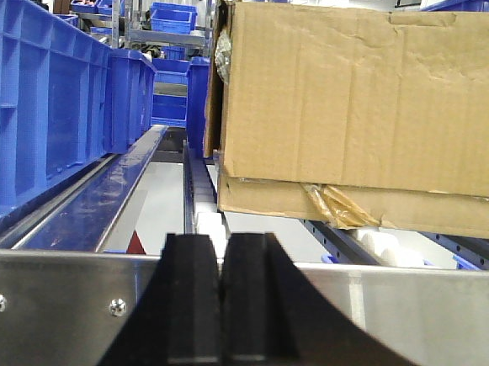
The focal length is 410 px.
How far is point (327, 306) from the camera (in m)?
0.081
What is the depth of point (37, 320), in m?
0.206
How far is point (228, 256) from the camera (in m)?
0.101
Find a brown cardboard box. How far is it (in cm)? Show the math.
Location: (355, 117)
Edges: (345, 226), (355, 10)
Size in the image = √((355 − 345)² + (226 − 10)²) = 216 px
True size ≈ 18.9 cm
Distance from the camera = focal length × true size / size in the image = 410 × 18.9 / 216 = 35.9 cm
